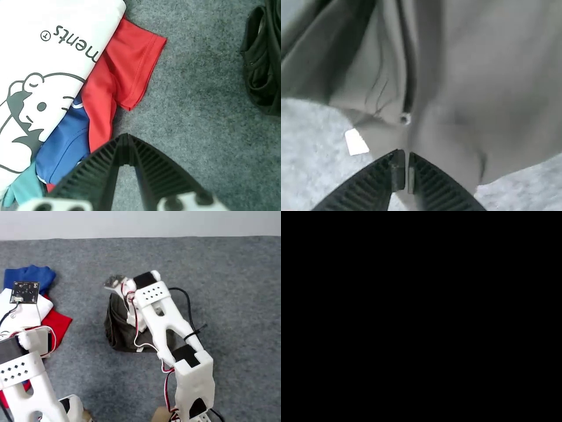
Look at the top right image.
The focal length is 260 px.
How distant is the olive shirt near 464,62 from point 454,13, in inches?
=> 1.2 in
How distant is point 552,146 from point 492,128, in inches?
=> 1.7 in
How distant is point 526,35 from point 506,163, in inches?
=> 3.6 in
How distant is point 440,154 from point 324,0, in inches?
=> 4.5 in
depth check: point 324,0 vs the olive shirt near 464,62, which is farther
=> the olive shirt near 464,62
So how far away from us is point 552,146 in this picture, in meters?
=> 0.182 m
